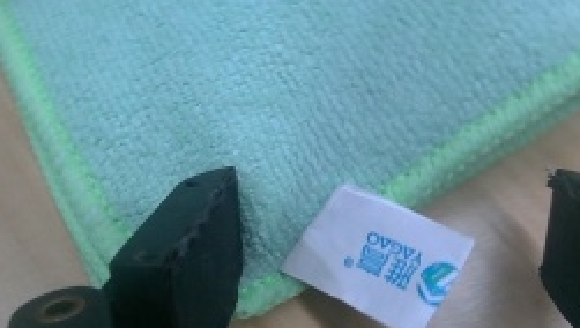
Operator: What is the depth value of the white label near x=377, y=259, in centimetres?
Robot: about 8.7 cm
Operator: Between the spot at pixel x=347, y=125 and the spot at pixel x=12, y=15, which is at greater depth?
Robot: the spot at pixel x=12, y=15
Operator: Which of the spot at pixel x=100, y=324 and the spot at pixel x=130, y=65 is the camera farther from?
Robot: the spot at pixel x=130, y=65
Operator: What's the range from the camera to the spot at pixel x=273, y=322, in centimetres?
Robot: about 10.1 cm
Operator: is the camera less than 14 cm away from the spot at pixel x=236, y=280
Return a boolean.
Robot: true
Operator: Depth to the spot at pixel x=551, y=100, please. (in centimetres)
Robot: about 10.3 cm
